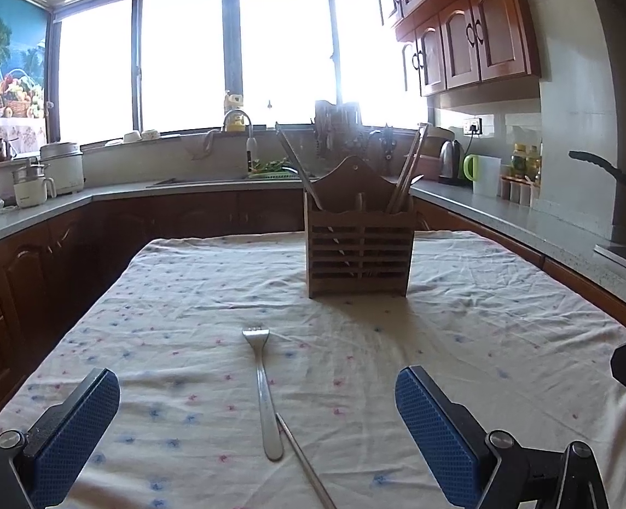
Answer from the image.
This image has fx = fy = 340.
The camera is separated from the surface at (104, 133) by 188.5 cm.
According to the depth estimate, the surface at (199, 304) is 41.7 cm from the camera.
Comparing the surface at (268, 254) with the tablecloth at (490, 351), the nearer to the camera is the tablecloth at (490, 351).
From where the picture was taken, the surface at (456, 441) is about 6.9 cm away.
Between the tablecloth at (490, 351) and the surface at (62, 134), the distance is 264.8 cm.
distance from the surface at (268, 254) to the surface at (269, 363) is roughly 33.5 cm
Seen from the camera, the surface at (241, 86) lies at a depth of 192.9 cm.
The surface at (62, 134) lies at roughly 182.3 cm from the camera.
